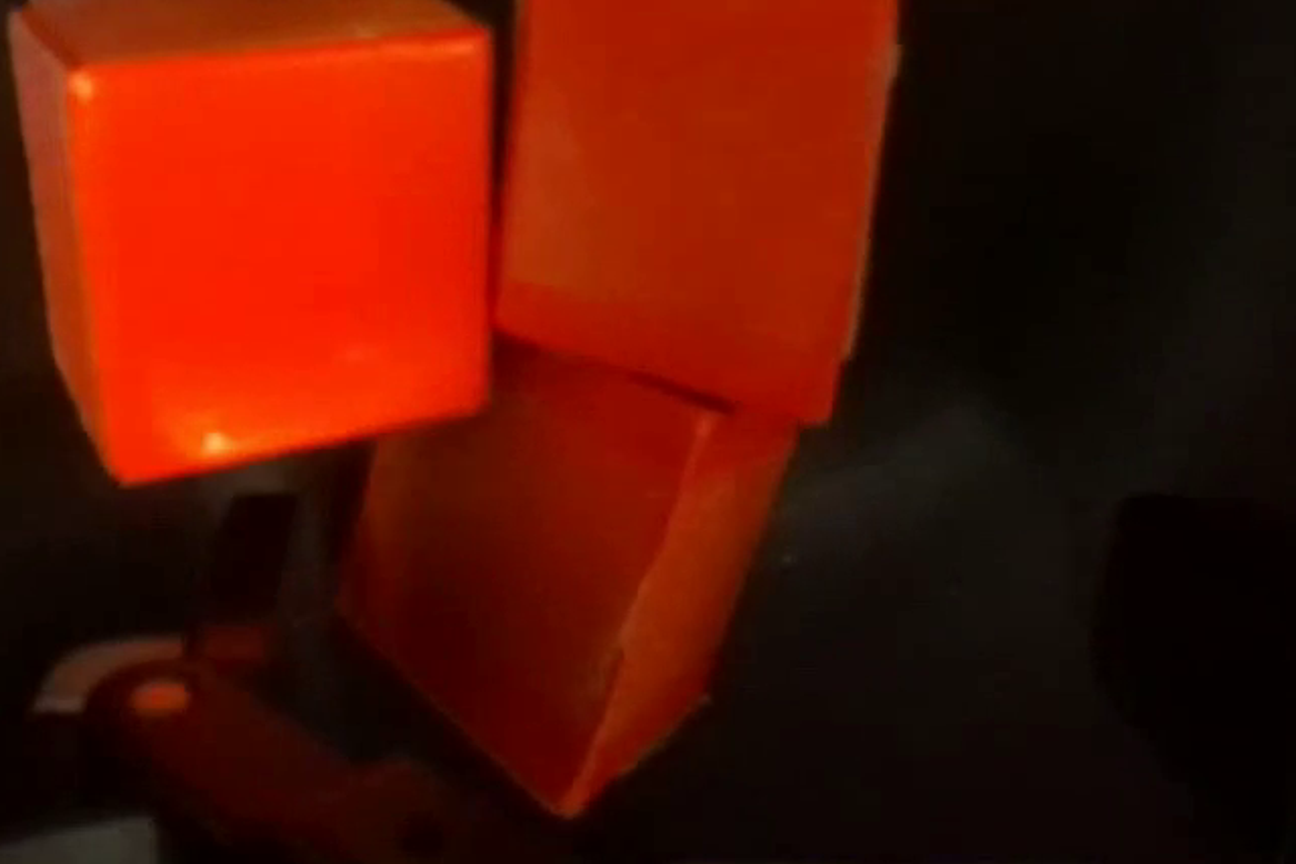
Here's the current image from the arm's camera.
A gripper closing on the dark red block located at [545, 561] needs an opening of about 0.04 metres.
The bright red block located at [292, 235] lies at roughly 0.12 metres from the camera.
